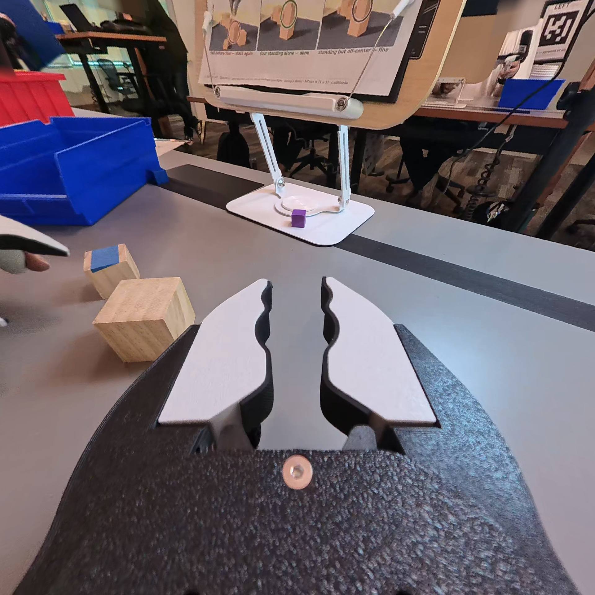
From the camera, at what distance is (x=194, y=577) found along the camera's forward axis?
3.8 cm

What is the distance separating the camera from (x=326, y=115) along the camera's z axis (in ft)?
0.923

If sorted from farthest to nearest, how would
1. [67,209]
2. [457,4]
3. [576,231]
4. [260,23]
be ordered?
[576,231], [67,209], [260,23], [457,4]

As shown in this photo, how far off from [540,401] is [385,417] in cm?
21.6

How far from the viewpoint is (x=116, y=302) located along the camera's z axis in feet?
0.645

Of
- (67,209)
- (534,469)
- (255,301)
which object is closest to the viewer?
(255,301)

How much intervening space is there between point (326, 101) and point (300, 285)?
193 millimetres

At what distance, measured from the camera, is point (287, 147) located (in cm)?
211.3

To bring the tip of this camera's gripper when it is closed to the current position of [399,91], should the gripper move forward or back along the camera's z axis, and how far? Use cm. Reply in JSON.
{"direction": "forward", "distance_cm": 9.4}

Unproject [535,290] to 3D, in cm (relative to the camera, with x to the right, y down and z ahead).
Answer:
(27.4, -0.8, 28.7)

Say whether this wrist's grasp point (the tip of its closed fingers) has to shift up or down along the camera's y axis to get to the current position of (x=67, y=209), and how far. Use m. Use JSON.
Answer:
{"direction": "up", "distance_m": 0.118}

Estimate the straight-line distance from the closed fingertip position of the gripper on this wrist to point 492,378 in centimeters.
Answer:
18.9

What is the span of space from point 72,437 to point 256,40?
0.436 meters

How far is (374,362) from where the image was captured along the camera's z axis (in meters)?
0.079

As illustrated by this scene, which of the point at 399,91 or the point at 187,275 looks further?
the point at 187,275

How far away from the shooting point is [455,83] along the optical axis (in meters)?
1.234

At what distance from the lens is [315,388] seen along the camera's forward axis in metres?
0.199

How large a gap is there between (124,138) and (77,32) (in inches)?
129.42

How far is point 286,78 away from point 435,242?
0.284 meters

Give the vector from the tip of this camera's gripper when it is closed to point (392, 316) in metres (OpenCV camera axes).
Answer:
(0.097, 0.028, 0.111)

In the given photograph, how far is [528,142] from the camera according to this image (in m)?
1.096

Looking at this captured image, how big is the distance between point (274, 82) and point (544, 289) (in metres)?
0.395

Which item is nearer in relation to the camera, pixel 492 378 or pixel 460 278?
pixel 492 378

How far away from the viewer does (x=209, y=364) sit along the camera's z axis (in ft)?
0.255

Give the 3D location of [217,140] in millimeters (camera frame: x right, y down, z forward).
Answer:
(-1225, -2409, 3831)

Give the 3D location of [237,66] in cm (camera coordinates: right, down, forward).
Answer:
(-7.6, -29.6, 31.9)

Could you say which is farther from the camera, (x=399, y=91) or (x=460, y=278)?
(x=460, y=278)
